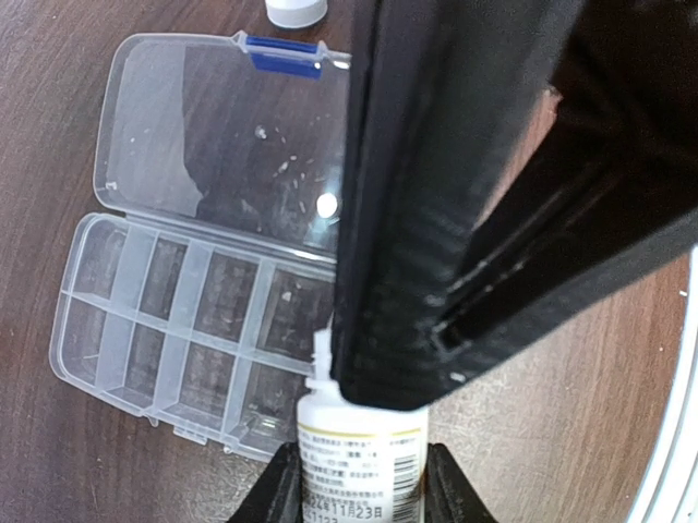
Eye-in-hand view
**Using depth, how far is the spot at pixel (261, 234) from the spot at pixel (190, 418), in m? Tell me briefly.**
I'd say 0.075 m.

**Under 0.31 m from the camera, the spot at pixel (60, 194)? (yes/no)**
Yes.

**What's the distance from my viewpoint to the spot at pixel (190, 418), in m? Tell me briefly.**
Close to 0.120 m.

**distance camera the spot at pixel (298, 266)
I need it in m. Tell me briefly.**
0.129 m, roughly.

**Tell me the distance from the viewpoint to the spot at pixel (362, 210). I need it in m. Tell me briefly.**
Maybe 0.039 m.

